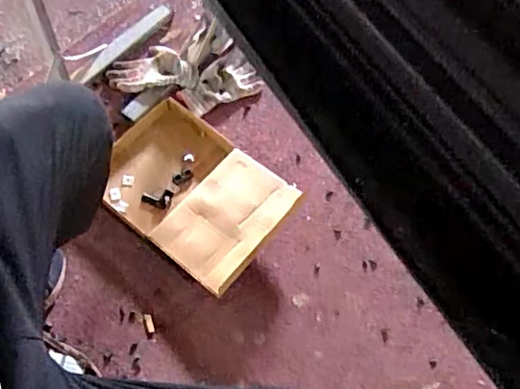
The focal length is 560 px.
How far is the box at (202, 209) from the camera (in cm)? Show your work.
Endpoints: (119, 137), (261, 248)
Real span ≈ 34.9 cm
Span in pixels = √((261 - 119)² + (248 - 137)²) = 180 px
Depth = focal length × real span / span in pixels = 560 × 34.9 / 180 = 108.6 cm
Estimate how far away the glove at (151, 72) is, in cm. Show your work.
Endpoints: (106, 75), (192, 67)
Real span ≈ 19.1 cm
Span in pixels = √((192 - 106)² + (75 - 67)²) = 86 px
Depth = focal length × real span / span in pixels = 560 × 19.1 / 86 = 124.4 cm
